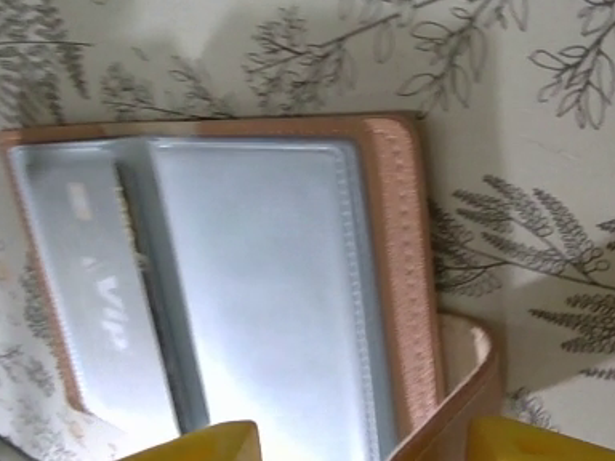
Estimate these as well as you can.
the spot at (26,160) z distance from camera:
20.1 cm
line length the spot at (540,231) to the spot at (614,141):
2.0 cm
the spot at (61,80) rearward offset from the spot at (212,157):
4.7 cm
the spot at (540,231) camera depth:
10.7 cm
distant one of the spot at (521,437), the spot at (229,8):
The spot at (229,8)
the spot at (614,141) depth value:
9.4 cm
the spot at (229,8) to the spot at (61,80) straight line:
7.6 cm
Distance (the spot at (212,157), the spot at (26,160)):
8.9 cm
